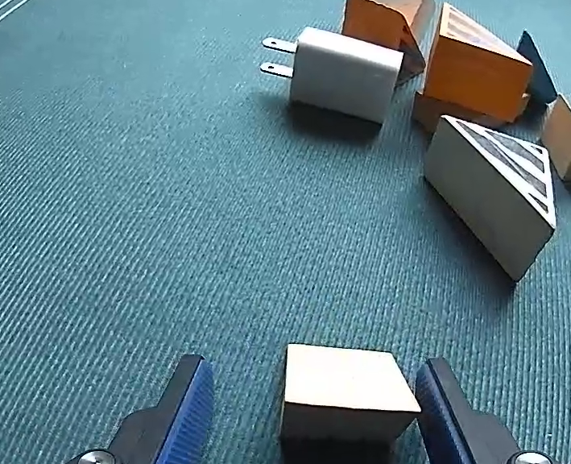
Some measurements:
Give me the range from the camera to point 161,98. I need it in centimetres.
~20.7cm
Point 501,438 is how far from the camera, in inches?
~3.2in
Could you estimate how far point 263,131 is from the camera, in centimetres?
~19.6cm
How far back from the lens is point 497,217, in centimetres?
~15.6cm
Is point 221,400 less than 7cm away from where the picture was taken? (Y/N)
N
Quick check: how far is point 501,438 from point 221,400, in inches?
~2.8in
